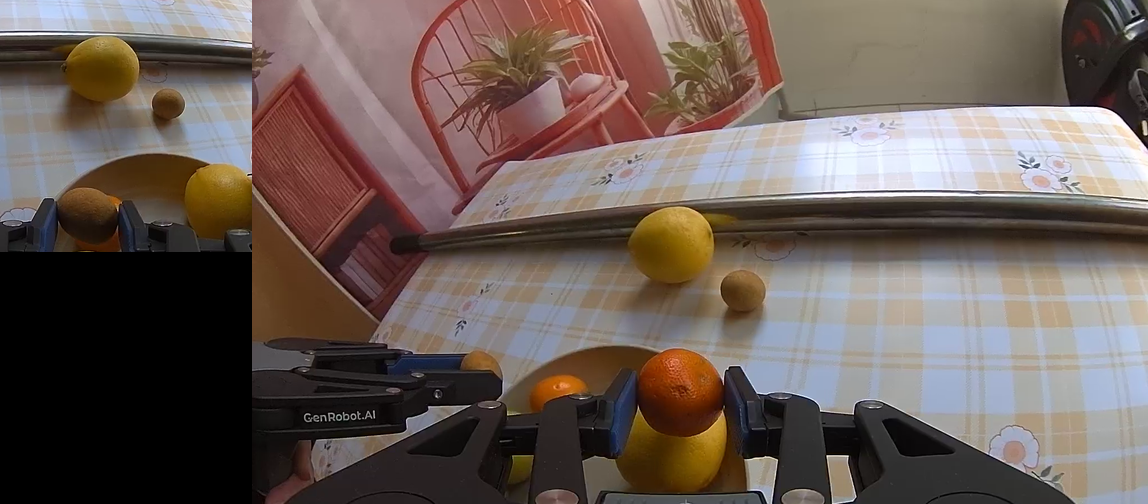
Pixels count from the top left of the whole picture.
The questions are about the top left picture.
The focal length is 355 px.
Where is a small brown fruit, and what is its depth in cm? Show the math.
Location: (168, 104)
Endpoints: (151, 104), (185, 104)
Apparent size = 185 - 151 = 34 px
Physical size ≈ 3.0 cm
Depth = focal length · physical size / apparent size = 355 · 3.0 / 34 = 31.3 cm
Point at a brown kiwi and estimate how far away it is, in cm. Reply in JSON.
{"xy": [87, 215], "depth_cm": 13.6}
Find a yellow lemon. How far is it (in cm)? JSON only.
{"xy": [224, 201], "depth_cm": 21.2}
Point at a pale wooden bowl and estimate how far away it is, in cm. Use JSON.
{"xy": [139, 170], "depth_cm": 24.8}
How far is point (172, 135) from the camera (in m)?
0.30
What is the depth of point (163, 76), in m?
0.35
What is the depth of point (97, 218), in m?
0.14
